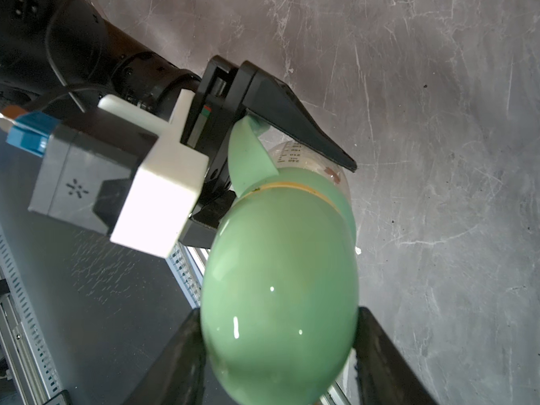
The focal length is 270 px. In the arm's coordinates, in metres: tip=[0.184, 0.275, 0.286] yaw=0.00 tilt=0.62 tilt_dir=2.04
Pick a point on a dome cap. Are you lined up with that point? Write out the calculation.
Dome cap: pixel (280, 267)
Going straight down, the gripper lands at: (283, 323)
Gap right in the picture ≈ 0.005 m
Gap up in the picture ≈ 0.023 m
Picture right, in the arm's axes = (cos(yaw), sin(yaw)) = (cos(0.00), sin(0.00)) = (1.000, 0.000)
Picture up, in the arm's axes = (-sin(yaw), cos(yaw)) = (0.000, 1.000)
Move = gap right × picture right + gap up × picture up = 0.005 × (1.000, 0.000) + 0.023 × (0.000, 1.000) = (0.005, 0.023) m
New position = tip + move = (0.184, 0.275) + (0.005, 0.023) = (0.189, 0.298) m
Length of the move = √(0.005² + 0.023²) = 0.024 m
Lined up (within 0.02 m)? 0.024 ≥ 0.02, so no
